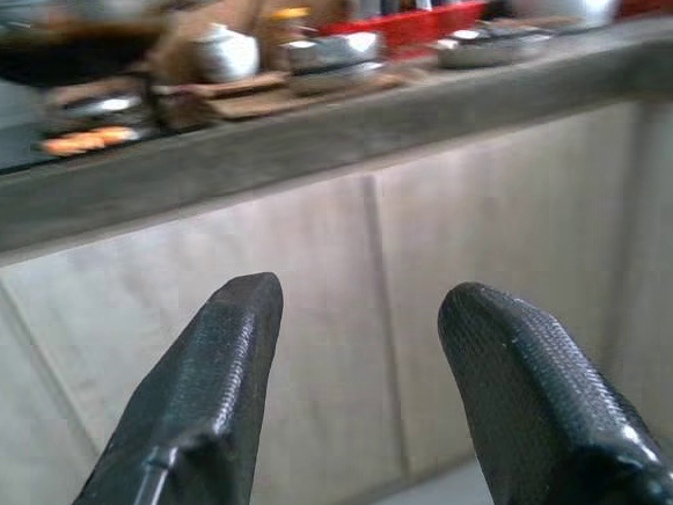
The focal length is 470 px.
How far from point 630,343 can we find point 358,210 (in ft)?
2.191

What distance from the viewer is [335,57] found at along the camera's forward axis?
2.076 ft

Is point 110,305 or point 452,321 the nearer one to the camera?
point 452,321

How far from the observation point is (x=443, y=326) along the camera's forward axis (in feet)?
0.332

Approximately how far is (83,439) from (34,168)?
391mm

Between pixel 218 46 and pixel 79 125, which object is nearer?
pixel 79 125

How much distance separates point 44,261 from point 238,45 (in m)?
0.587

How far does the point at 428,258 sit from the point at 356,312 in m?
0.141

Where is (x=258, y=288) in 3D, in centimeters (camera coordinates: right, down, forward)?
(-1.4, 0.7, 8.6)

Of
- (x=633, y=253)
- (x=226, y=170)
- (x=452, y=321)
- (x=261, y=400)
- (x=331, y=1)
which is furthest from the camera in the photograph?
(x=331, y=1)

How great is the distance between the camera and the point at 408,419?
2.943 feet

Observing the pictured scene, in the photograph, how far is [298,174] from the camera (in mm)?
617

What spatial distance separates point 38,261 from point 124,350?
16.2 centimetres

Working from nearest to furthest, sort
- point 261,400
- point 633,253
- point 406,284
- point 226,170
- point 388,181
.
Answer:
point 261,400
point 226,170
point 388,181
point 406,284
point 633,253

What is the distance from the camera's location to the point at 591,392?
0.199ft

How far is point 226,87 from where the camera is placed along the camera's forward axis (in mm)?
794

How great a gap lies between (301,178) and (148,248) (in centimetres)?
21.2

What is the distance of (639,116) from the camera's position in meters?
0.789

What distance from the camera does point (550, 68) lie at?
2.277 ft

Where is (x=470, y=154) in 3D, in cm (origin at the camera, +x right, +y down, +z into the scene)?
(19.7, -14.3, 69.7)

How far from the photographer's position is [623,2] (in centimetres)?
101.2

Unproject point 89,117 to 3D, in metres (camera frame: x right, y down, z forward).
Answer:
(-0.376, -0.206, 0.713)

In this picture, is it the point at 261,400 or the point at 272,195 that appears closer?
the point at 261,400
